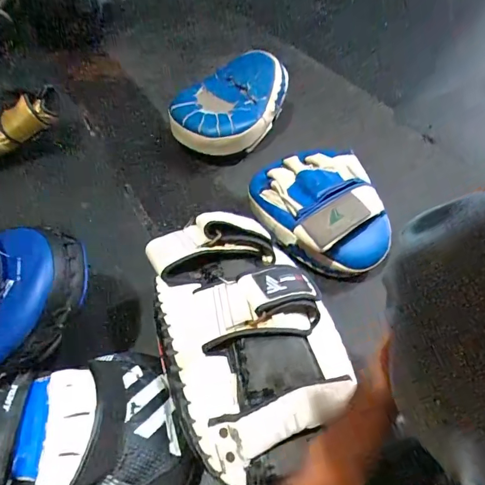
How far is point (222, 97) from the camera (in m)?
0.777
